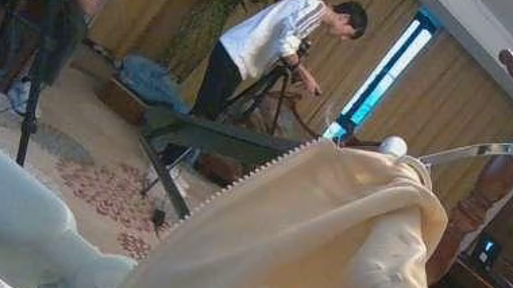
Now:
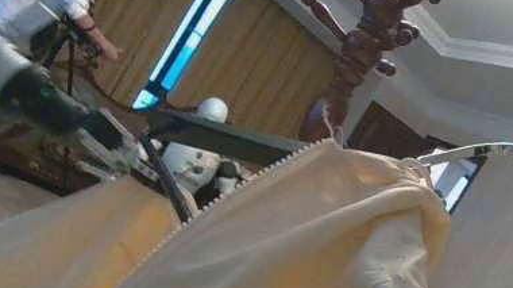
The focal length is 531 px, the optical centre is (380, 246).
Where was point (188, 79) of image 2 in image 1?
[375, 116]
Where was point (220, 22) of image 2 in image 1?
[413, 67]
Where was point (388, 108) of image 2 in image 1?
out of view
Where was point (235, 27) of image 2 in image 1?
[426, 73]
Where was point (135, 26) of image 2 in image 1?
[339, 66]
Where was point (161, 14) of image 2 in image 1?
[362, 57]
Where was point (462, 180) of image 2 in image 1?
out of view
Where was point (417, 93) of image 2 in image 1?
out of view
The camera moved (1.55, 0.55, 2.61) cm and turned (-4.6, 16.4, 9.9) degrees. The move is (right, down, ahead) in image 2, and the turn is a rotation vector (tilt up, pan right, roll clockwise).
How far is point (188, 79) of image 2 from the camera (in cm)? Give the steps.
In image 1: (375, 116)
Lens distortion: small
Without the rotation = (375, 116) rotated by (4.6, -16.4, -9.9) degrees = (188, 78)
Shift in y = 78 − 79 = -1 px, too small to triangulate
Depth by eye ≈ 502.6 cm
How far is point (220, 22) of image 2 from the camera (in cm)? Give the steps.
In image 1: (413, 67)
Lens distortion: small
Without the rotation = (413, 67) rotated by (4.6, -16.4, -9.9) degrees = (220, 22)
Shift in x = 220 − 220 = 0 px, too small to triangulate
Depth by eye ≈ 504.9 cm
